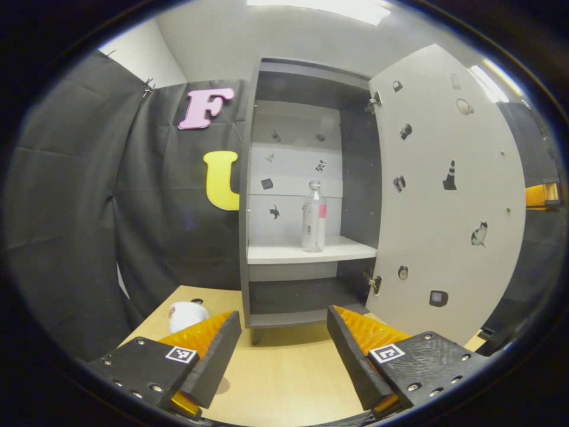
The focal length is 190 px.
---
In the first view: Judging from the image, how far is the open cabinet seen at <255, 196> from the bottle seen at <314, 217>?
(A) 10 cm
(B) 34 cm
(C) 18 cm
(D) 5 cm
B
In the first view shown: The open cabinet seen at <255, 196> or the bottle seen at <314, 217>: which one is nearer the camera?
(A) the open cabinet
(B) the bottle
B
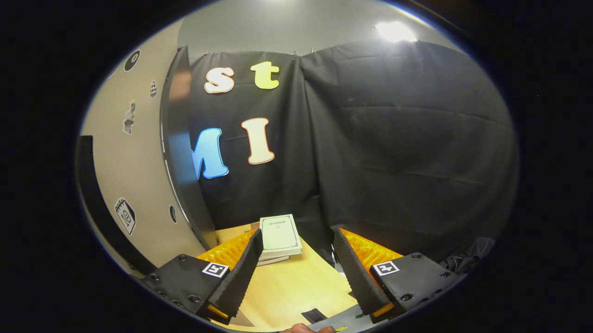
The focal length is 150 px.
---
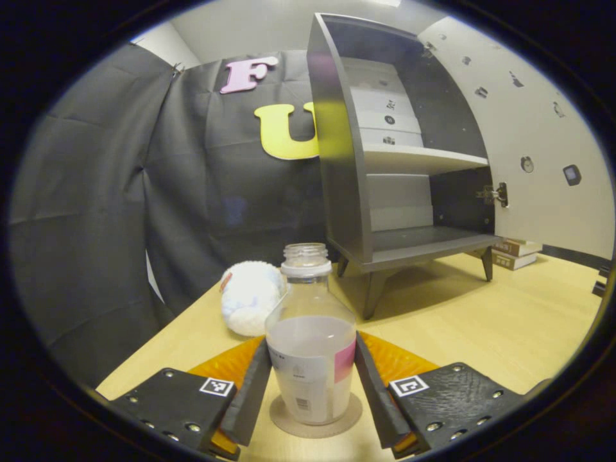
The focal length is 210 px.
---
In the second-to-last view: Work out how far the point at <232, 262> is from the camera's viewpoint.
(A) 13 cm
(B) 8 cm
B
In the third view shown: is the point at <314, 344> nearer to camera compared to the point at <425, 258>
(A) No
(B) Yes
B
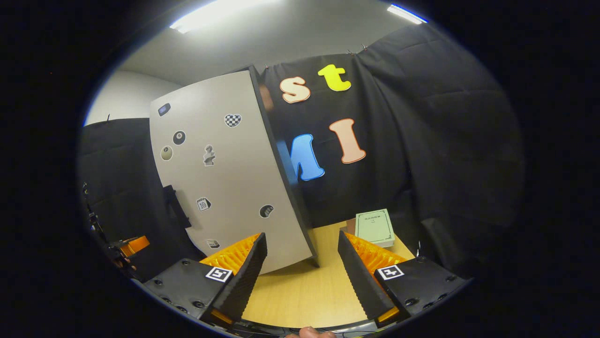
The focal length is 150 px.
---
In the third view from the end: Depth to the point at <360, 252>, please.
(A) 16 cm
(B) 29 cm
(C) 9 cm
C
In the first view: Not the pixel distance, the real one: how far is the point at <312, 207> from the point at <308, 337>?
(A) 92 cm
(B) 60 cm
B
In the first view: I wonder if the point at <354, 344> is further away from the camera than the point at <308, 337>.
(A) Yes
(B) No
B
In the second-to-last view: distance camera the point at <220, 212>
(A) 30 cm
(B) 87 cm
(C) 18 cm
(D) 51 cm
B
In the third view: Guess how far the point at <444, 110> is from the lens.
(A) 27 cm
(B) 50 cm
B
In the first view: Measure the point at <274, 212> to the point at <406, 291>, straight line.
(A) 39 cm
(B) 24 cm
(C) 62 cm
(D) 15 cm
C
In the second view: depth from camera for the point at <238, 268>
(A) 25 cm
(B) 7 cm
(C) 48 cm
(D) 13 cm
B
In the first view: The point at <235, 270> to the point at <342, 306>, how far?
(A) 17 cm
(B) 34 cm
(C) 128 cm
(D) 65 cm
D
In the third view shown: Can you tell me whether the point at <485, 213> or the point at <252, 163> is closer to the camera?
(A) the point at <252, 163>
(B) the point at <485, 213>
B
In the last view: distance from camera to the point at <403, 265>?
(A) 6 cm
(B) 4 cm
A
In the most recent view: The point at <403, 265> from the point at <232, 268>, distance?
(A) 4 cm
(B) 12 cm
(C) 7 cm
B
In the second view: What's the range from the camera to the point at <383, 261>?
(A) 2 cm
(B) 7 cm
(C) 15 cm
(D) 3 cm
B
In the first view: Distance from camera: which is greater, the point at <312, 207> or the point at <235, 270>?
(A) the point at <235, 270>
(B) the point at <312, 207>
A
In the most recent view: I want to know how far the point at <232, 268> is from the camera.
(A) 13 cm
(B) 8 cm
B
